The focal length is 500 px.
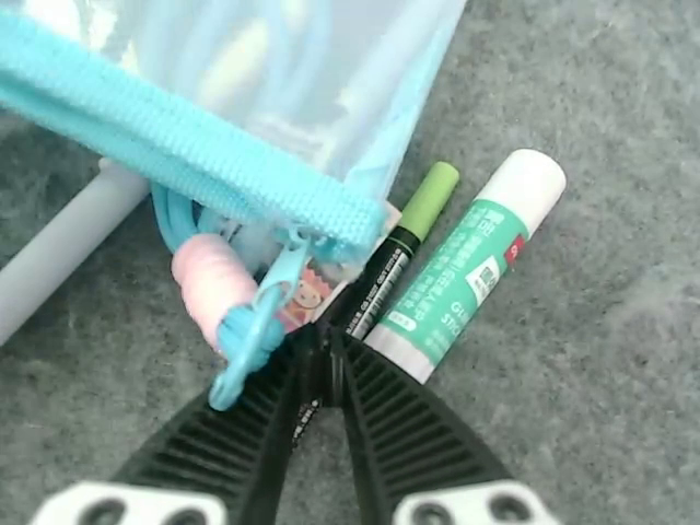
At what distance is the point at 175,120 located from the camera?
3.84 inches

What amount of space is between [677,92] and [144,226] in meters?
0.18

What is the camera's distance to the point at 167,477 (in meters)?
0.08

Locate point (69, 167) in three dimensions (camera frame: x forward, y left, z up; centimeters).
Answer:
(13.7, 7.6, 2.5)

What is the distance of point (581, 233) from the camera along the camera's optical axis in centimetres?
15.9

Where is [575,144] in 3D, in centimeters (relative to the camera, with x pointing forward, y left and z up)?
(16.4, -7.6, 3.7)

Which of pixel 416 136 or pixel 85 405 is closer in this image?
pixel 85 405

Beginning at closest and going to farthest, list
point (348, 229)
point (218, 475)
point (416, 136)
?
point (218, 475) → point (348, 229) → point (416, 136)

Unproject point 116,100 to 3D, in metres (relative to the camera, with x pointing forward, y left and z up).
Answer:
(0.096, 0.044, 0.030)

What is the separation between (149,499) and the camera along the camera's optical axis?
0.07 meters

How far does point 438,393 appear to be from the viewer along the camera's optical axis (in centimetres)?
14.3

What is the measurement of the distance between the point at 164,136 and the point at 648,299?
0.493ft

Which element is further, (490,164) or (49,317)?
(490,164)

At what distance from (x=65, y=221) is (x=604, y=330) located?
0.15 meters

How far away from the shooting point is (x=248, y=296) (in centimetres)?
10.6

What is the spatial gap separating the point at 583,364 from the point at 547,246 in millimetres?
38

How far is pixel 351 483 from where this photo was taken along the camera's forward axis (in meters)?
0.14

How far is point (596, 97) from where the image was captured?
0.17m

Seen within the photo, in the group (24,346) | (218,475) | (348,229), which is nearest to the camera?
(218,475)

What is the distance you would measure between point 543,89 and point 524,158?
0.119ft

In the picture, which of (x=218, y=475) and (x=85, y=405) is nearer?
(x=218, y=475)

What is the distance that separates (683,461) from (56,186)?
20.1 centimetres

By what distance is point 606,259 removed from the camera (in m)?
0.16
